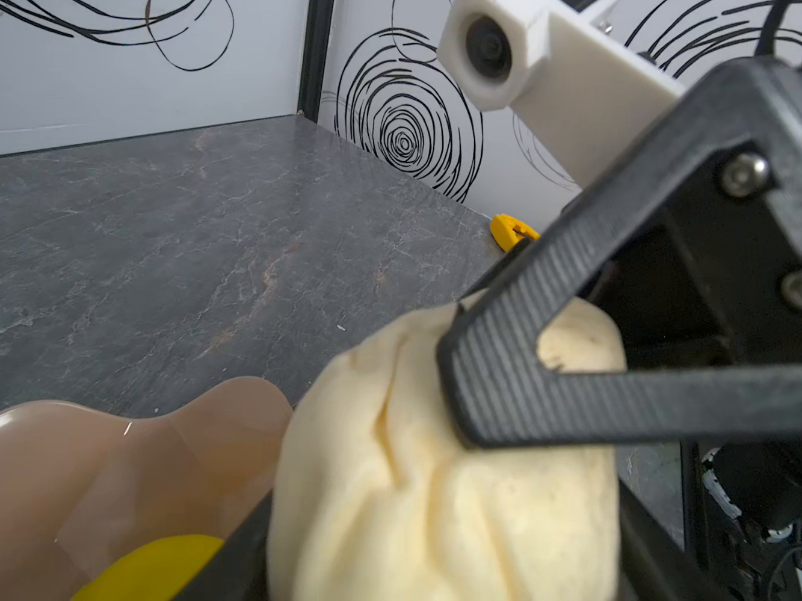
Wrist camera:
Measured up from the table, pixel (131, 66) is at 6.7 centimetres.
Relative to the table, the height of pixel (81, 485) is 4.1 centimetres.
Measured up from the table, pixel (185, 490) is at 3.1 centimetres.
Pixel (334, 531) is 21.3 centimetres above the table.
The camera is 27.4 centimetres above the table.
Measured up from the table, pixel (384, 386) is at 22.1 centimetres.
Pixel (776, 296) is 24.9 centimetres above the table.
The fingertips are 18.5 centimetres off the table.
